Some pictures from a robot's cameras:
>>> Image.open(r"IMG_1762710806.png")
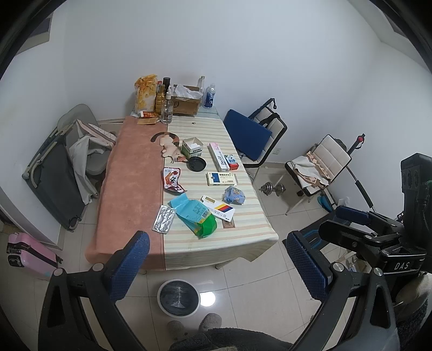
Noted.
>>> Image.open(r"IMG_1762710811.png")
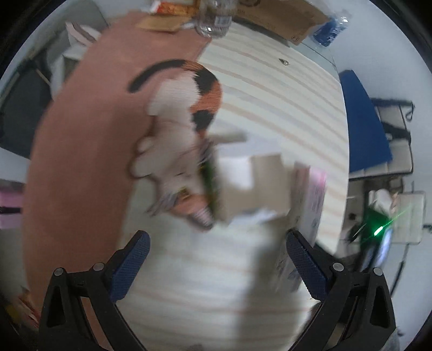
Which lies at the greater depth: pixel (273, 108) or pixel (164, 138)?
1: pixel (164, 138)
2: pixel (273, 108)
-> 2
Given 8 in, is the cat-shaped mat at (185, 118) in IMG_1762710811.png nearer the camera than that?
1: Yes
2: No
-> 2
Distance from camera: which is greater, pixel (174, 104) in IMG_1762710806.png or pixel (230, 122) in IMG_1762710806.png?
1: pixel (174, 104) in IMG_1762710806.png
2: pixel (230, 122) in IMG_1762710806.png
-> 2
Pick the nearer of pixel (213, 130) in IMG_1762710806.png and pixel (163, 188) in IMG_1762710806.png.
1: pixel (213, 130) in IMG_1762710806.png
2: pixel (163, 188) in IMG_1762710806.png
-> 2
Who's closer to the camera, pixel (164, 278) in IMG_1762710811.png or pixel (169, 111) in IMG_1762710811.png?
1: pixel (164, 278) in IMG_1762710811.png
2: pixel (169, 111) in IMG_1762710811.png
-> 1
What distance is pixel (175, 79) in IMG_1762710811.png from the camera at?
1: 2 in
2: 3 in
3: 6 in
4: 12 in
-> 4
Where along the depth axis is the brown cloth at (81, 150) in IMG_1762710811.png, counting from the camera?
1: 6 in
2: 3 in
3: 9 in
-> 3
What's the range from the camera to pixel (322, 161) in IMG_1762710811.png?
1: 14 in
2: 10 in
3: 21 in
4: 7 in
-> 1
